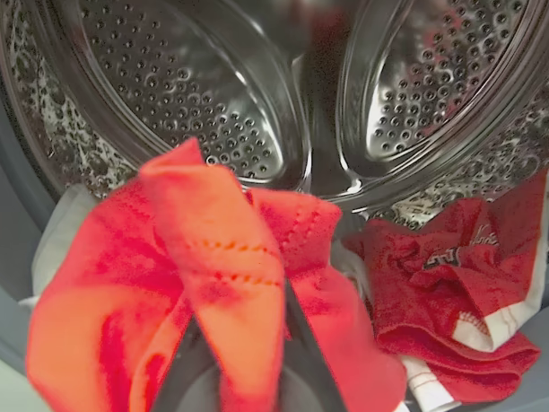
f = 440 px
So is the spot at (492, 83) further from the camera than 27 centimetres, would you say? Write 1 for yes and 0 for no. 1
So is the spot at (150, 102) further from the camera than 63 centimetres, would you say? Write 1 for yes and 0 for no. 0
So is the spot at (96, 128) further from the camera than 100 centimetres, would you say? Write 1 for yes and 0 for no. 0
